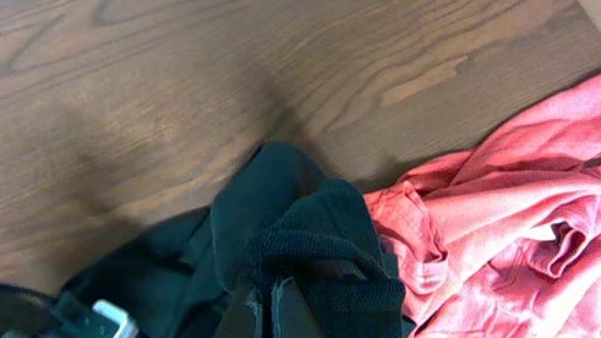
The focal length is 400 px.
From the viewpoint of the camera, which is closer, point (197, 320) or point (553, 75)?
point (197, 320)

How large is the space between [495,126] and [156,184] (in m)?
0.401

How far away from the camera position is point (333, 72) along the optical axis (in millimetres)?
484

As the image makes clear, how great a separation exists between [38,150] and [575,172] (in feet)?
1.997

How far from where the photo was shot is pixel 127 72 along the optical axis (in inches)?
18.74

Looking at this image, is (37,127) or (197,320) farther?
(37,127)

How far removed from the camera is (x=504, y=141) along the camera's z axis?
1.503ft

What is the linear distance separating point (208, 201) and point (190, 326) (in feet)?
0.451

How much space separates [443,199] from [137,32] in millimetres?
410

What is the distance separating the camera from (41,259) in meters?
0.438

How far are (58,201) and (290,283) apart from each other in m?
0.462

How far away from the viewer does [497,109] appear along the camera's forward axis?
1.586ft

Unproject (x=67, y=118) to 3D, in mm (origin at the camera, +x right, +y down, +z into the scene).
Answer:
(-288, -63, 464)

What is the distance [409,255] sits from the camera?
39.8 centimetres

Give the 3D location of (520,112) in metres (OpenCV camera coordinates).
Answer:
(0.255, -0.066, 0.484)

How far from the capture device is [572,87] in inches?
19.33

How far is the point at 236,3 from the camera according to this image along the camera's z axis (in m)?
0.495

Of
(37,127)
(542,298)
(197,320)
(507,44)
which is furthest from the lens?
(507,44)

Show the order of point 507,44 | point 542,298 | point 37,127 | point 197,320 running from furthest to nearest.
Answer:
1. point 507,44
2. point 37,127
3. point 197,320
4. point 542,298

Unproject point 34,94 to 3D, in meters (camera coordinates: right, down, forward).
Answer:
(-0.335, -0.093, 0.467)

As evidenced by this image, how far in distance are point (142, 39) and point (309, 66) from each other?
0.213 metres

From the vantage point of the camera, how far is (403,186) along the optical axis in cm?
41.6

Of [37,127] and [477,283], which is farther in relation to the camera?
[37,127]
